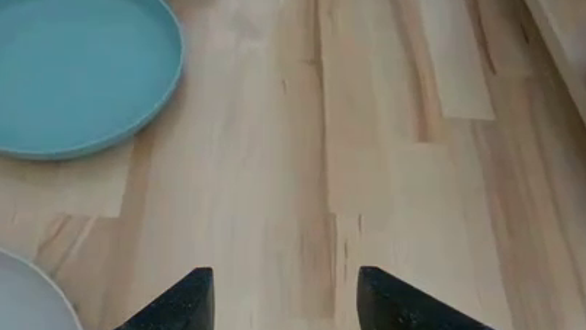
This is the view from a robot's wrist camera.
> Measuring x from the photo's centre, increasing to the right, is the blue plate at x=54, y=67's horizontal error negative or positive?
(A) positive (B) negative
B
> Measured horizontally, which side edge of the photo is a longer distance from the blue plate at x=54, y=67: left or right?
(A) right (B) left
A
